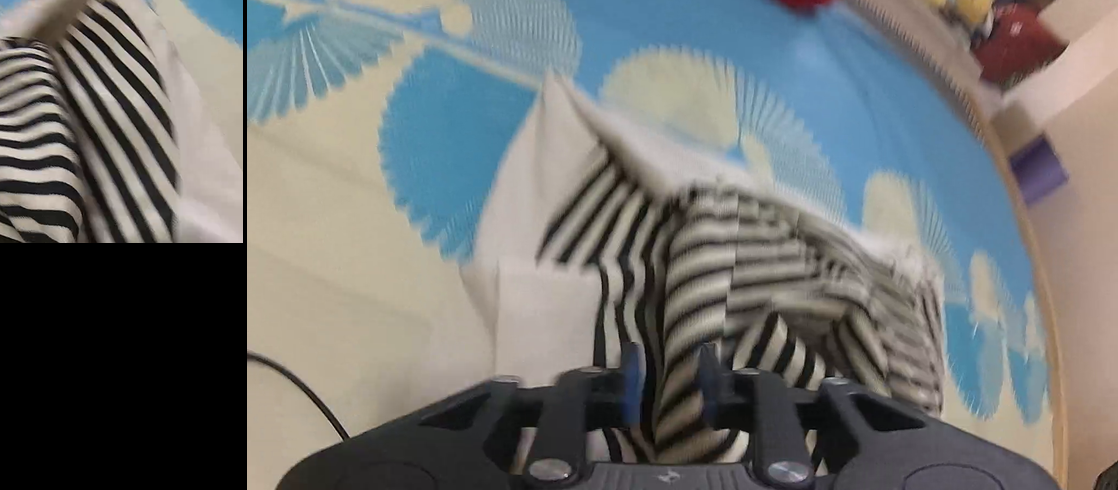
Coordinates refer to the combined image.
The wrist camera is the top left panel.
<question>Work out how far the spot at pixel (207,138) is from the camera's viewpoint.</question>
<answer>9 inches</answer>
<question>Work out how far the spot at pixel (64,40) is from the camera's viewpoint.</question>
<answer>11 inches</answer>
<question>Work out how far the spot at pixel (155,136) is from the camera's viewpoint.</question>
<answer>9 inches</answer>
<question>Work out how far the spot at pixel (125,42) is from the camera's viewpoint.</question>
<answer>10 inches</answer>
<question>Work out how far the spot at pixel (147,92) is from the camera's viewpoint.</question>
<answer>10 inches</answer>
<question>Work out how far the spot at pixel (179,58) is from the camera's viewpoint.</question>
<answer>11 inches</answer>
